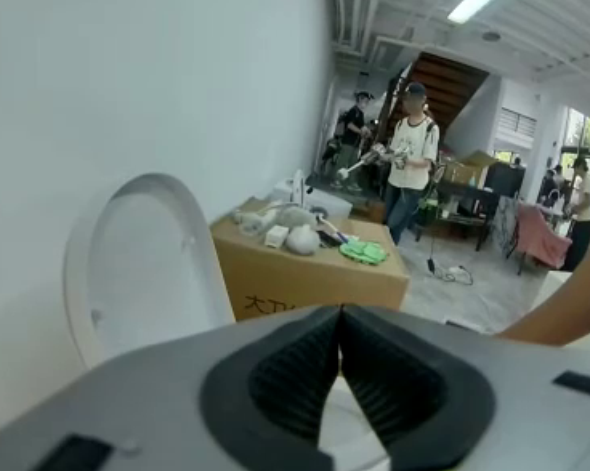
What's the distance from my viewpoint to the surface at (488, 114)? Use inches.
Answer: 103.5 inches.
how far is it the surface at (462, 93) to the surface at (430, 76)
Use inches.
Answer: 26.2 inches.
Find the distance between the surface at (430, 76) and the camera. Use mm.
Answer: 2876 millimetres.
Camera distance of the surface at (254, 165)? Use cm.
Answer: 132.3 centimetres.
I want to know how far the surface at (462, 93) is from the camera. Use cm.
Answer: 292.8 centimetres.
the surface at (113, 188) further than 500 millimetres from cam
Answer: No.
